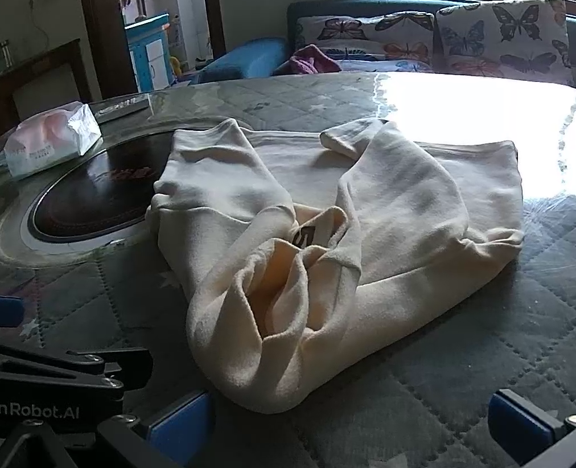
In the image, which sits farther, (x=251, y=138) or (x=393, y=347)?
(x=251, y=138)

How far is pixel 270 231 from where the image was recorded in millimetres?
247

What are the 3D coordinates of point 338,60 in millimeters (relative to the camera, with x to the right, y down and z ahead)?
(196, -772, 1747)

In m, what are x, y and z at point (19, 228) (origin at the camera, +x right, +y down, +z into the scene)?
(-0.305, -0.018, 0.408)

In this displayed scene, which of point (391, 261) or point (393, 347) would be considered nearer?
point (393, 347)

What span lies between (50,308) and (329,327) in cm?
22.5

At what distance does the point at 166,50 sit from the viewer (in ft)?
11.647

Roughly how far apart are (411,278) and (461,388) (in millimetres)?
67

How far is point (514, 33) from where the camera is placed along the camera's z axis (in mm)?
1585

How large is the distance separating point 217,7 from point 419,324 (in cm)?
232.6

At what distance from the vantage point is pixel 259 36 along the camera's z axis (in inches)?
82.85

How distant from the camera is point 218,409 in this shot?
19.3 cm

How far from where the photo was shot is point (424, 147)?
383 mm

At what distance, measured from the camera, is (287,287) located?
8.01 inches

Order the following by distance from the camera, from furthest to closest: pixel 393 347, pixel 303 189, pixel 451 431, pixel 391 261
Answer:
1. pixel 303 189
2. pixel 391 261
3. pixel 393 347
4. pixel 451 431

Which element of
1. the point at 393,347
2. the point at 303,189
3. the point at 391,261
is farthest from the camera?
the point at 303,189

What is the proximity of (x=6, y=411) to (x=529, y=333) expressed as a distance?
239 mm

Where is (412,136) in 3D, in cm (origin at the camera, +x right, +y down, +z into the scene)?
(12.7, -10.5, 42.3)

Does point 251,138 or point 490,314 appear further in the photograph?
point 251,138

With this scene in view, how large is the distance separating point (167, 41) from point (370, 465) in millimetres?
4140

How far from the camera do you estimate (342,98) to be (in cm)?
55.4

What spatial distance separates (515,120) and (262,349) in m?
0.438

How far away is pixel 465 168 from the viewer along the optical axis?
342mm
